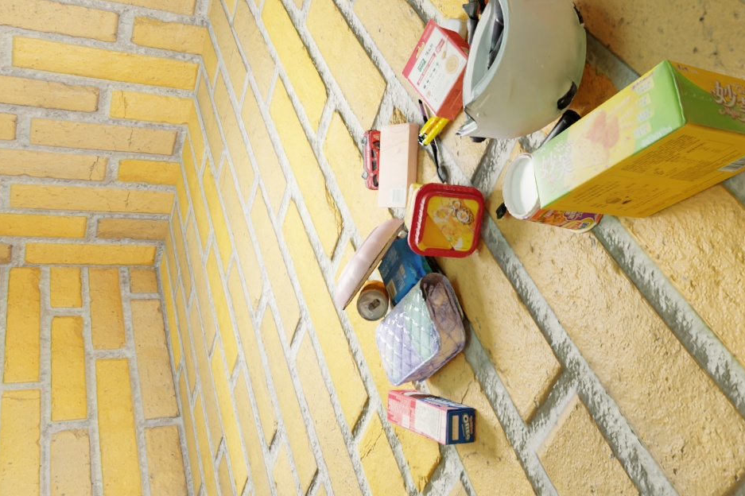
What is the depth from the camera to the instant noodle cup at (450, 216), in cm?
117.5
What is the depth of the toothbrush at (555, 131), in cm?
102.6
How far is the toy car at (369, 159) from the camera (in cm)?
144.2
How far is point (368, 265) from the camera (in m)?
1.27
